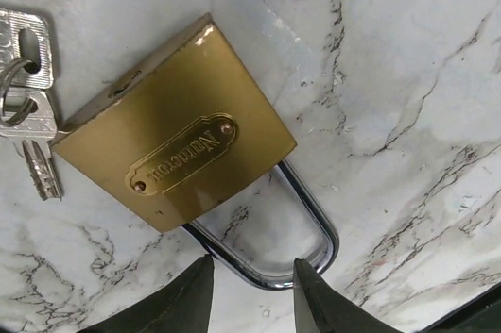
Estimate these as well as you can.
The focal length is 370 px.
If the robot turned its wrist camera as little as possible so that the silver key located at 32,136 ended up dead centre, would it turn left or right? Format: JSON
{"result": "left"}
After rotating the image 360 degrees, does the silver key located at 32,136 appear to the left of the padlock? Format: JSON
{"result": "yes"}
